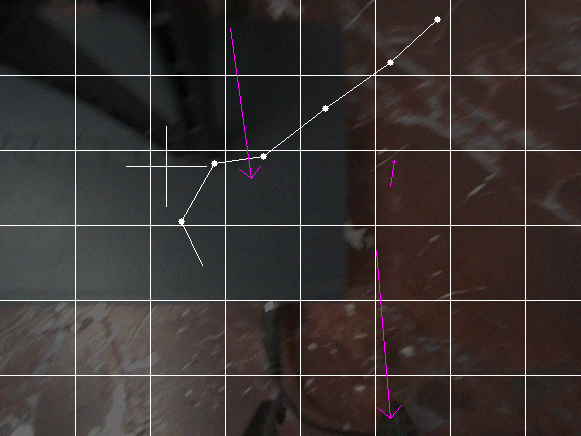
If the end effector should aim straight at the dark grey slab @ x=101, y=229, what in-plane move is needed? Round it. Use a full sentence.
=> To point right at the dark grey slab @ x=101, y=229, I need to shift 8 cm left and 2 cm up.
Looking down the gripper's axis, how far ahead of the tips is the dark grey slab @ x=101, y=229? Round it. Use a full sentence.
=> Along the gripper's pointing direction, the dark grey slab @ x=101, y=229 lies ahead of the fingertips by 5 cm.
